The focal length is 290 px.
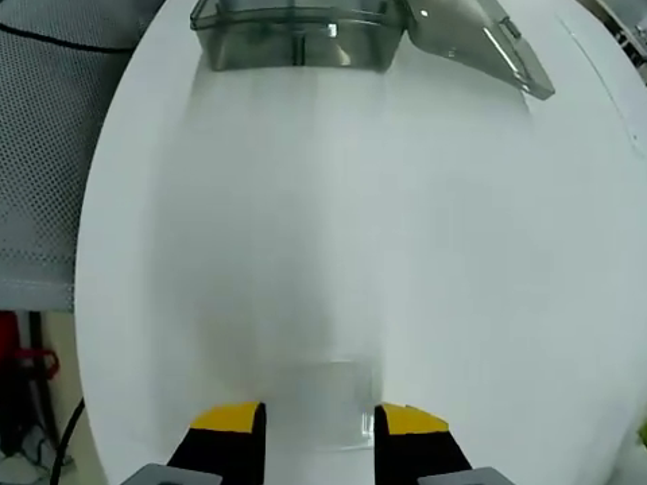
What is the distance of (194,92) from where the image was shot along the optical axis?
0.472 ft

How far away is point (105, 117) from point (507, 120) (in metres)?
0.27

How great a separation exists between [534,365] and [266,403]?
0.501 feet

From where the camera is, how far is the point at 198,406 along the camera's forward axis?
11.0cm

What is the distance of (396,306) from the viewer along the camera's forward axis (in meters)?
0.12

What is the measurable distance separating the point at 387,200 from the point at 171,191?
108 mm

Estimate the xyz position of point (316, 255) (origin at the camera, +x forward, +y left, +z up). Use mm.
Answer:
(128, 3, -6)

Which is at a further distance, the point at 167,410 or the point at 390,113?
the point at 390,113

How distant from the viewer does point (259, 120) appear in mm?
141

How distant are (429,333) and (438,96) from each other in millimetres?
141

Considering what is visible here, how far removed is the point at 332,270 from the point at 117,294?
0.11 meters

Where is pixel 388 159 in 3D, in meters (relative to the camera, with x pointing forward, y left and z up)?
(0.140, -0.033, 0.043)

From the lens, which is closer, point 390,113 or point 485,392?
point 485,392

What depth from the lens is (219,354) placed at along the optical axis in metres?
0.12

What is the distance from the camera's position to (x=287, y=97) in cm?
14.5

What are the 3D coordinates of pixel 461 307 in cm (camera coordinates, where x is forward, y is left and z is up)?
(12.7, -6.9, -3.1)

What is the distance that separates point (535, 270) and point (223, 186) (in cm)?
17.9

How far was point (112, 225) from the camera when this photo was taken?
0.12 m

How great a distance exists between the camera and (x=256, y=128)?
140 mm

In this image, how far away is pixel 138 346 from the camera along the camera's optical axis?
113 millimetres
